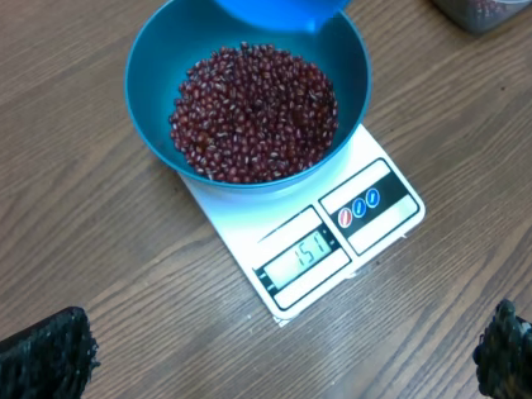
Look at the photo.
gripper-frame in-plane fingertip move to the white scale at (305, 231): Right 1 centimeter, down 10 centimeters.
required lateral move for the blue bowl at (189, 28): Left.
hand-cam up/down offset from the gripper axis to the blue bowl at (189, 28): Up 4 centimeters.
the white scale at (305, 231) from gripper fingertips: 23 centimeters.
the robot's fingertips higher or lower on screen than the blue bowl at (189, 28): Lower.
